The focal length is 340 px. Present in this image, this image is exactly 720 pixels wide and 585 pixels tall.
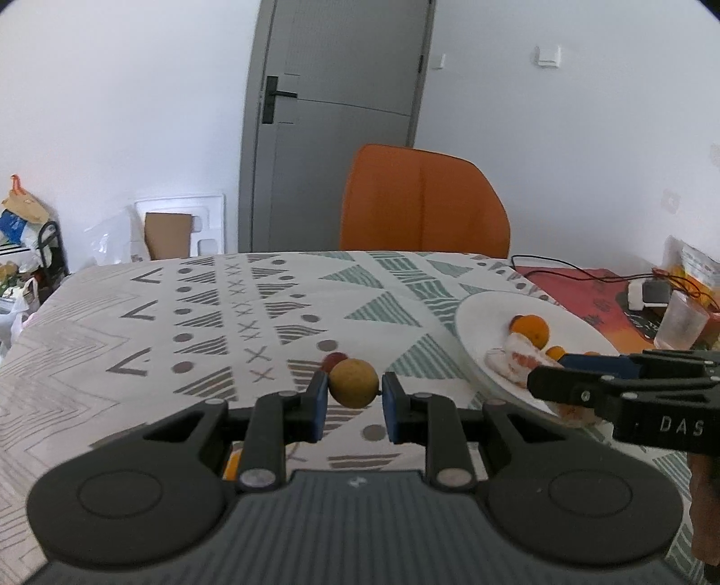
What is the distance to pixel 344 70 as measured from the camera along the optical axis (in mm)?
1338

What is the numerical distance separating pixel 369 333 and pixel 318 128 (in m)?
1.434

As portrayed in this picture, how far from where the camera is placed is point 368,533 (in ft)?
0.148

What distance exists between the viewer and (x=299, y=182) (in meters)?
1.558

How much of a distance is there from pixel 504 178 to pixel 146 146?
1.542 metres

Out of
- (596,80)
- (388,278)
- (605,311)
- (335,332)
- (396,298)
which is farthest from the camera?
(596,80)

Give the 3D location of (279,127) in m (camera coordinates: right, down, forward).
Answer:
(-0.362, -0.812, 1.387)

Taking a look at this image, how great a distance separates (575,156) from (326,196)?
1183 millimetres

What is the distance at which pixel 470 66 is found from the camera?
1.144 m

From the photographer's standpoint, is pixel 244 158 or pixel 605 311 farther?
pixel 244 158

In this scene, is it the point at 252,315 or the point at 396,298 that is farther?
the point at 396,298

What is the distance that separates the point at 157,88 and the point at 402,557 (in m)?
1.700

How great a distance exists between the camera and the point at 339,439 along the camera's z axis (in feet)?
0.705

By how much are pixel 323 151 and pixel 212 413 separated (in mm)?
1630

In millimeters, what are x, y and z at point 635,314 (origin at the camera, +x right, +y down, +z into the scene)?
(553, 27, 496)

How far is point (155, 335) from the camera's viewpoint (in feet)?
0.886

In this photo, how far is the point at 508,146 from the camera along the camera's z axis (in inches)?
41.69

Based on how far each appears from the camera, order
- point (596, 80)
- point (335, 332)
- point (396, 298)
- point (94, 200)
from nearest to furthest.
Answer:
point (335, 332)
point (396, 298)
point (596, 80)
point (94, 200)

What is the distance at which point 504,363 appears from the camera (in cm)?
28.0

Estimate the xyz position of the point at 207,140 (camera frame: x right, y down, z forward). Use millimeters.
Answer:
(-688, -738, 1305)

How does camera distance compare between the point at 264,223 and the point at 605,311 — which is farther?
the point at 264,223

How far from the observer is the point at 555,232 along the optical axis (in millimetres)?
928

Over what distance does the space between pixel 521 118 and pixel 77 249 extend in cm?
208.7
